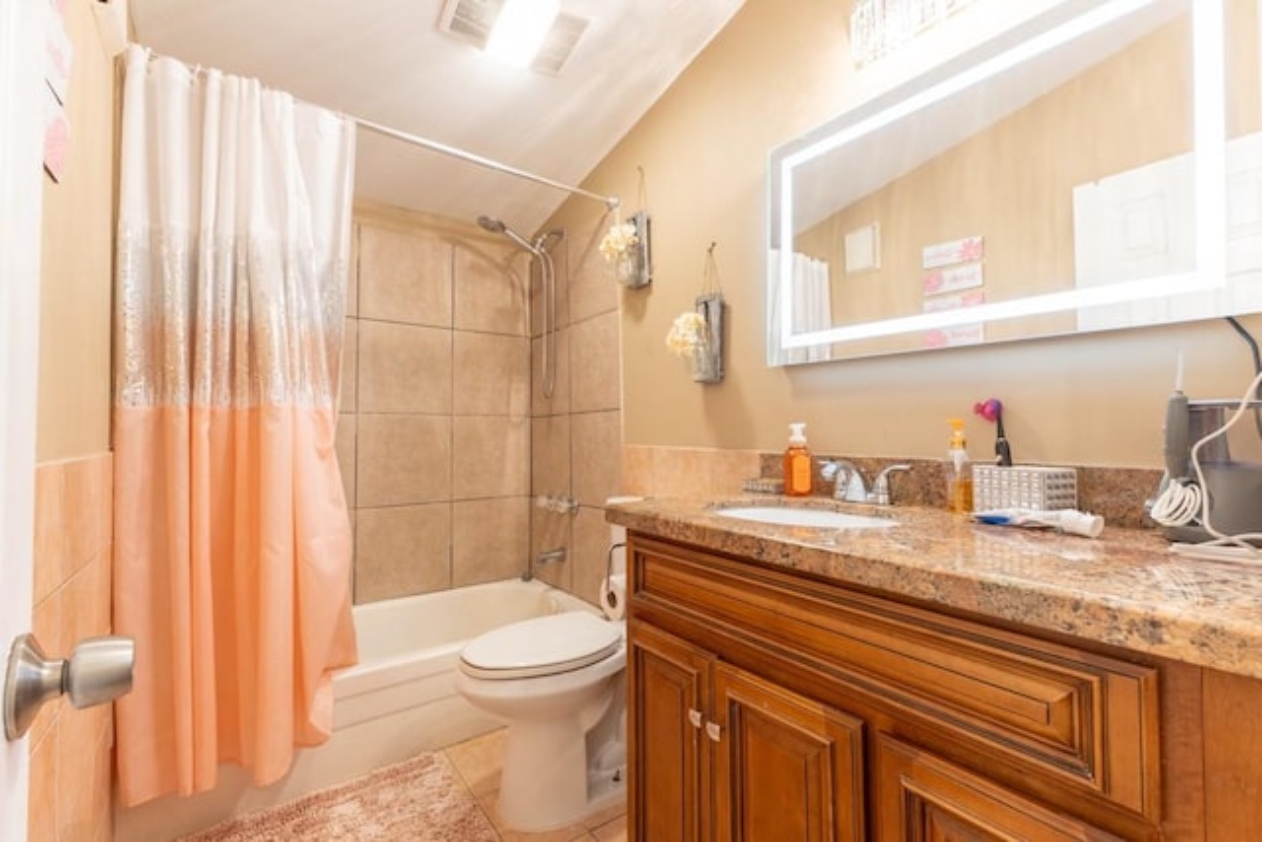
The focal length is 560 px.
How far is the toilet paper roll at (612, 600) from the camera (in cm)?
179.8
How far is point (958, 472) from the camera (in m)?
1.073
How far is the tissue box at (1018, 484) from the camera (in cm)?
94.9
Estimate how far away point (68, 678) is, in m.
0.373
